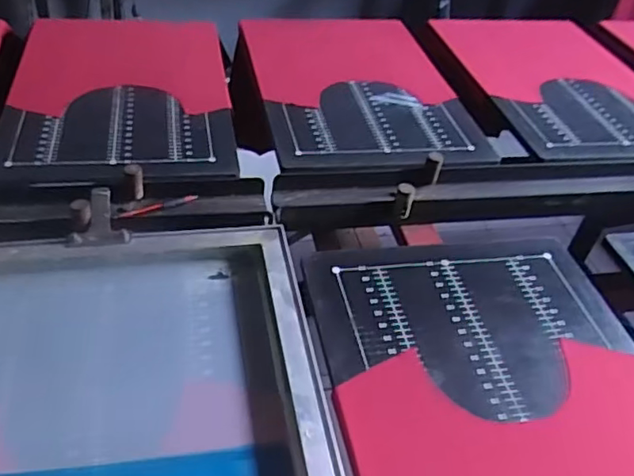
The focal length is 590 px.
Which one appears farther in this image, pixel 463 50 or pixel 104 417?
pixel 463 50

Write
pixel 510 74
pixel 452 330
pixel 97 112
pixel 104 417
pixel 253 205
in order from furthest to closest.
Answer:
pixel 510 74 > pixel 97 112 > pixel 253 205 > pixel 452 330 > pixel 104 417

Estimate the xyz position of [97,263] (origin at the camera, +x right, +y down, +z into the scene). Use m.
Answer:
(-0.282, 0.033, 0.741)

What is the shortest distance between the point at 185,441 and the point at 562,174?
77.3 cm

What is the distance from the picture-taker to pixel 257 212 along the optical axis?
838 mm

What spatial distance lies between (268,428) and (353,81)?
77.6 centimetres

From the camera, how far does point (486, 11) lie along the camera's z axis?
235.4 cm

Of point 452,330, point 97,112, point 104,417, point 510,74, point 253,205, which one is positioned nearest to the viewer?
point 104,417

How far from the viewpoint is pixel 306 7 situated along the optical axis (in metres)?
2.235

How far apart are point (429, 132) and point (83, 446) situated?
0.778 meters

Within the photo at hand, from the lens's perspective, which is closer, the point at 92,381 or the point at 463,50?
the point at 92,381

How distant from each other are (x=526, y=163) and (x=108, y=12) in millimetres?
1525

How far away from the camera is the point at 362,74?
3.951 feet

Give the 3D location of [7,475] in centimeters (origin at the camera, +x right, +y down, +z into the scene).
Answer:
(-29.9, 22.9, 55.3)

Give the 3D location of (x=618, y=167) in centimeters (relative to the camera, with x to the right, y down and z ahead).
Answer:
(51.0, -11.9, 103.9)

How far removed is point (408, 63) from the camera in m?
1.253

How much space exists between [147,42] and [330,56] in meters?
0.382

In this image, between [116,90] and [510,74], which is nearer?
[116,90]

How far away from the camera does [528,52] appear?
1.368 meters

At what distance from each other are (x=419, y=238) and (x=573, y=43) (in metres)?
0.844

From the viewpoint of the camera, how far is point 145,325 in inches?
27.37

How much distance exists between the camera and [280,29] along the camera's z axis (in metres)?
1.319

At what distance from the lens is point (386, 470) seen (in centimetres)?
62.4
